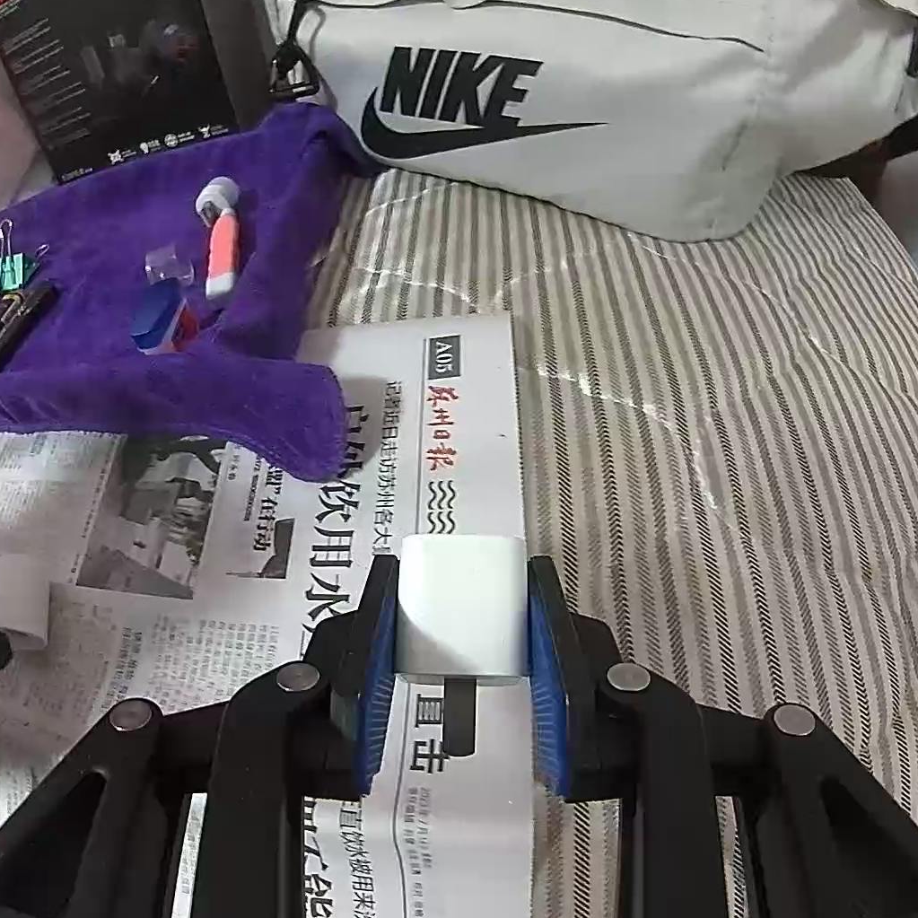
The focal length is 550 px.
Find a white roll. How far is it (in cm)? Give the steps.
Pixel: (459, 584)
Endpoints: (398, 607), (527, 607)
Apparent span = 527 - 398 = 129 px
Physical span ≈ 2.5 cm
Distance = focal length · physical span / apparent span = 550 · 2.5 / 129 = 10.7 cm
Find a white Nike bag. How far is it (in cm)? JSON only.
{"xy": [633, 50], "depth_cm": 18.9}
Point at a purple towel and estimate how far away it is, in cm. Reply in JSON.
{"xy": [239, 386], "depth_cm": 18.0}
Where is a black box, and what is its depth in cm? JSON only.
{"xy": [125, 38], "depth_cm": 28.5}
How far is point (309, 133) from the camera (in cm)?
28.0
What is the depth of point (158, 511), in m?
0.193
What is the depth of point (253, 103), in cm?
39.1
